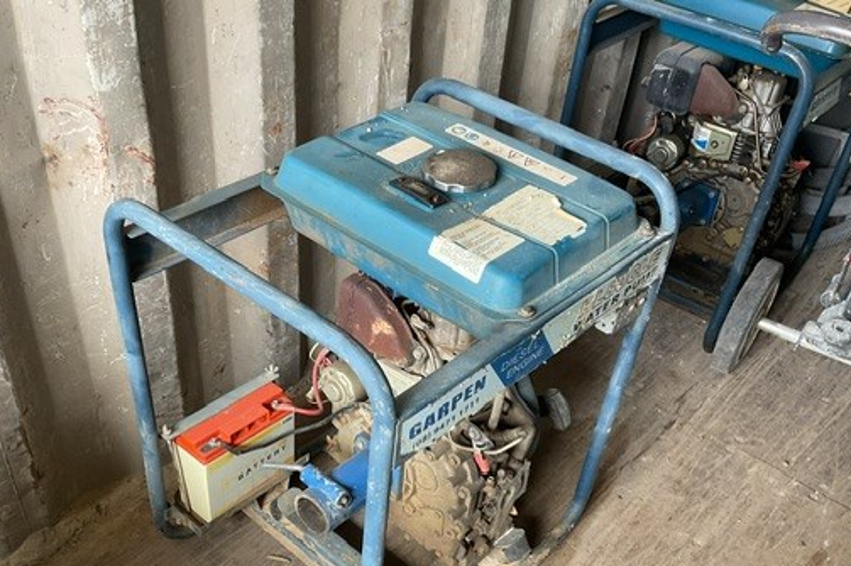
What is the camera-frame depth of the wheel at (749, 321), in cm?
189.0
